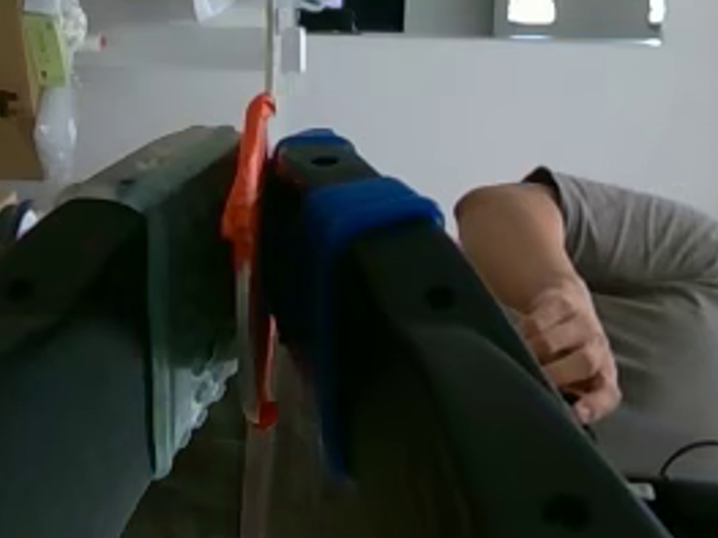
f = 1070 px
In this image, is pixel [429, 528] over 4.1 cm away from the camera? yes
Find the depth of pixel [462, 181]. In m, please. about 2.487 m
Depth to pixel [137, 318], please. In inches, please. about 3.9 in
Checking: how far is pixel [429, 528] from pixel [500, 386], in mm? about 11 mm
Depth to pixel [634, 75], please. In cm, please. about 241.4 cm
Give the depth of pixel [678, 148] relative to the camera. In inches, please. about 96.7 in
